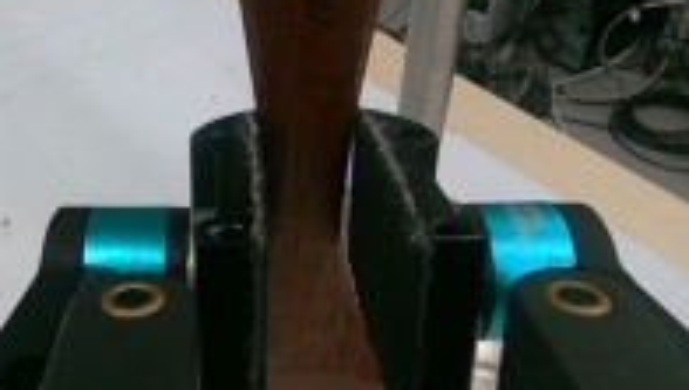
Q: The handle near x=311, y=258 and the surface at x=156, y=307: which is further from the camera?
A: the handle near x=311, y=258
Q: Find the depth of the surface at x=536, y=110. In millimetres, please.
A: around 1626 mm
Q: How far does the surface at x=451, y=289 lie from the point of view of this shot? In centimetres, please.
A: around 7.7 cm
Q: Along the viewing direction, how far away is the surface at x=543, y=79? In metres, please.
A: around 1.702 m
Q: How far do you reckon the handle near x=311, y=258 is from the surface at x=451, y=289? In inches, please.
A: around 1.4 in
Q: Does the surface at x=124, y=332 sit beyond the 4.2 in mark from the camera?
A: no
